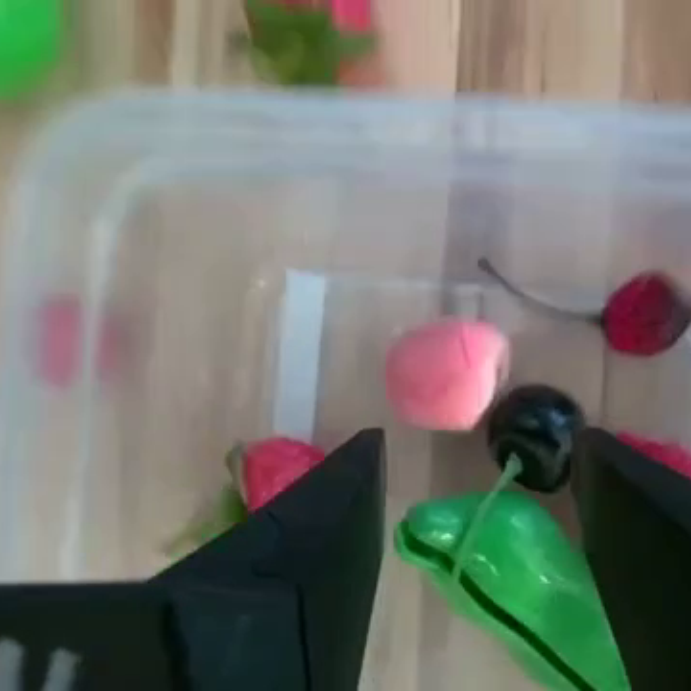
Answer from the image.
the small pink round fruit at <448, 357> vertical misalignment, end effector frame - up: 2 mm
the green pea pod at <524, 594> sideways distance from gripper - right: 11 mm
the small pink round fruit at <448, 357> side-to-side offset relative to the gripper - left: 6 mm
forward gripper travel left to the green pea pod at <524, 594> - 12 mm
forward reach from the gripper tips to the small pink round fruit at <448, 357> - 39 mm
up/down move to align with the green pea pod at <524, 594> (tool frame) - down: 43 mm
